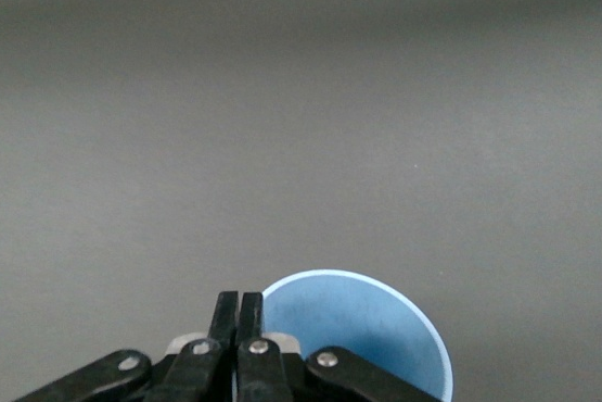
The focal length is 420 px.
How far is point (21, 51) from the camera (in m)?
0.367
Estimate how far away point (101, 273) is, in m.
0.324
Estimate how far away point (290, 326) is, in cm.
17.9
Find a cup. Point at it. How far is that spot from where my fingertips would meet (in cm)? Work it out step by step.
Where the fingertips would meet: pixel (241, 335), depth ≈ 16.4 cm
Cup: pixel (347, 310), depth ≈ 17.4 cm
Ahead = object depth - fingertip depth = 17.4 - 16.4 = 1.0 cm
Right of the fingertips ≈ 4.3 cm
Down from the fingertips ≈ -0.7 cm
Total distance = √(ahead² + right² + down²) = √(1.0² + 4.3² + (-0.7)²) = 4.5 cm
